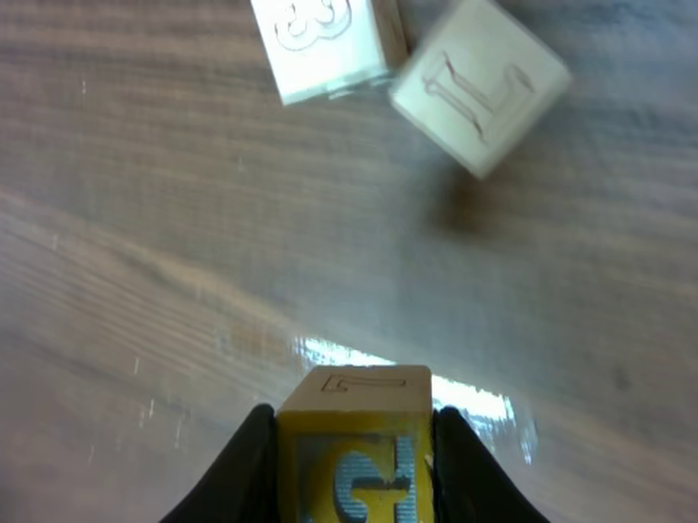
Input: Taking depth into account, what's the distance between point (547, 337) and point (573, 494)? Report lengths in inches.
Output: Around 2.6 in, point to point.
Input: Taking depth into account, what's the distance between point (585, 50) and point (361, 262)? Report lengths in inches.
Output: Around 3.6 in, point to point.
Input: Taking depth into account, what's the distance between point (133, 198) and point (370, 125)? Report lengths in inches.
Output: Around 3.9 in, point to point.
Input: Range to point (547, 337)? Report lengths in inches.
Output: The depth is 6.0 in.
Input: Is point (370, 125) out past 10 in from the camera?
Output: No
